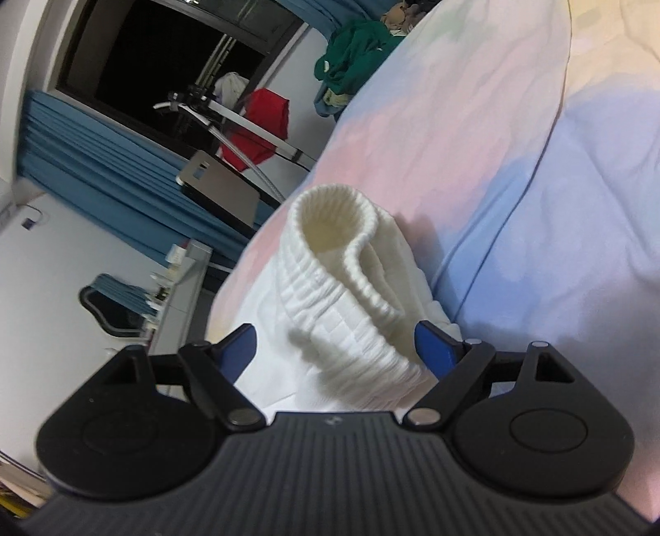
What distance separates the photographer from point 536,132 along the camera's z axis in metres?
0.20

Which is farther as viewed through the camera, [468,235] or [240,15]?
[240,15]

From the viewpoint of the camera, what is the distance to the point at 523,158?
0.682 feet

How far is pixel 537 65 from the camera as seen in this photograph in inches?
8.84

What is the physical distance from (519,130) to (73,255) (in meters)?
2.32

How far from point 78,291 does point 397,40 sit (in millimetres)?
2174

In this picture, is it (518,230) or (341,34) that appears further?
(341,34)

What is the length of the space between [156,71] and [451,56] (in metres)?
1.92

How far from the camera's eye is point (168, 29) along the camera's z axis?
1.25 metres

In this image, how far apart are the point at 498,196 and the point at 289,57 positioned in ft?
5.21

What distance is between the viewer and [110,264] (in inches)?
66.50

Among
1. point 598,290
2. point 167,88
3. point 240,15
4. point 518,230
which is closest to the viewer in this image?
point 598,290

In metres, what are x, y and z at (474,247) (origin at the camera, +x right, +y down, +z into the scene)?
(0.105, -0.008, 0.216)

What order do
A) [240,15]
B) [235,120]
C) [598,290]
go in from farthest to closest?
[240,15], [235,120], [598,290]

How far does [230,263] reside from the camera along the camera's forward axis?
206.4 cm

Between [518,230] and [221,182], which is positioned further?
[221,182]

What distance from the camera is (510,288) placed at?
185 mm

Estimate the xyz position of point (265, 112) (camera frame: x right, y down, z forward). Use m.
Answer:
(-0.310, -0.641, 1.221)

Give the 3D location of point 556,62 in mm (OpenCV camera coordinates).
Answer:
(225, -200, 202)

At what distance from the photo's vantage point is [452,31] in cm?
36.9

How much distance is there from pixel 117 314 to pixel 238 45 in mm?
1829

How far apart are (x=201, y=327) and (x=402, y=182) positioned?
1.96m

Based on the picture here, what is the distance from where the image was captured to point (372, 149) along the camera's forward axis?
1.412 feet
